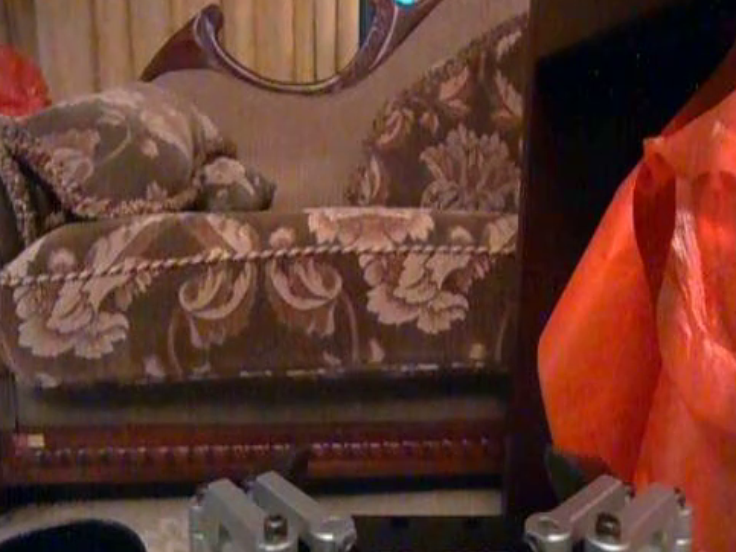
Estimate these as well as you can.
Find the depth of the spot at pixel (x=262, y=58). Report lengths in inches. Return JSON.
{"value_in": 93.5}
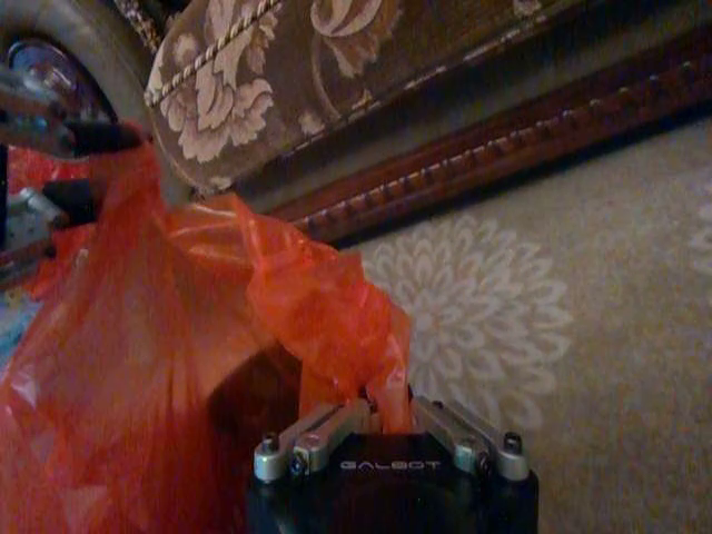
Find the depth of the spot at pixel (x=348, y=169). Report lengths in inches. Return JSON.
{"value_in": 27.0}
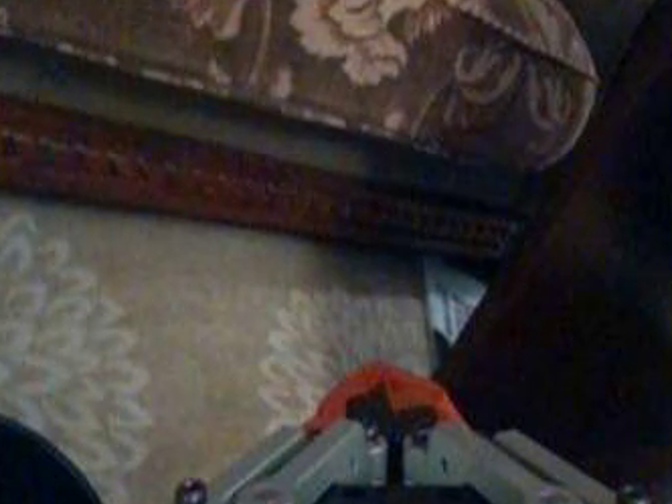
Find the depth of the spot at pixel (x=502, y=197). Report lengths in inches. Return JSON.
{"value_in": 50.6}
